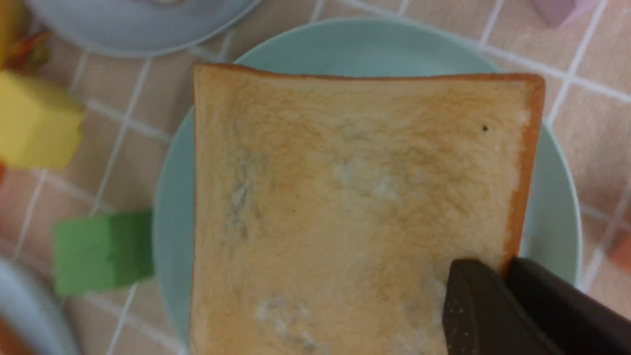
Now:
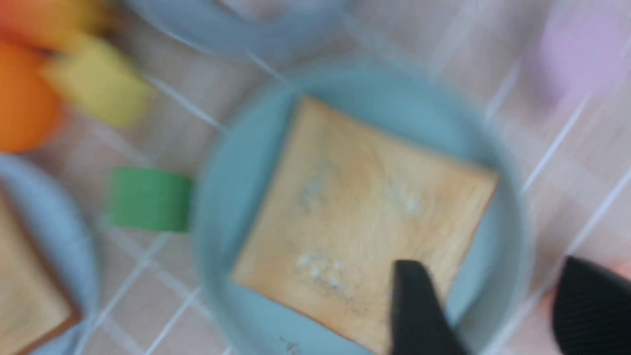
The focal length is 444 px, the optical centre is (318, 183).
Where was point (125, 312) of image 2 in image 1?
out of view
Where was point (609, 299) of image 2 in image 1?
on the gripper
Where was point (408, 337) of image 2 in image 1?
on the gripper
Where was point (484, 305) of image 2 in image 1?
hidden
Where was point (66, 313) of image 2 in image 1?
out of view
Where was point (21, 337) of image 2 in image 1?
out of view
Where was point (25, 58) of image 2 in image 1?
out of view
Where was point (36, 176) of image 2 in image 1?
out of view
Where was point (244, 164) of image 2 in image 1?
hidden
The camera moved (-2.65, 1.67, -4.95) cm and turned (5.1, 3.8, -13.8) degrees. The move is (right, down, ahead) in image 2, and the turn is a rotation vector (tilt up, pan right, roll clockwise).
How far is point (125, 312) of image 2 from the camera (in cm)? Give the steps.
Same point in image 1: out of view, so can't triangulate
Depth ≈ 28.5 cm
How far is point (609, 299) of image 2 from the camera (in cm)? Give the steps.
Same point in image 1: it moves with the camera, so can't triangulate
Depth ≈ 9.6 cm
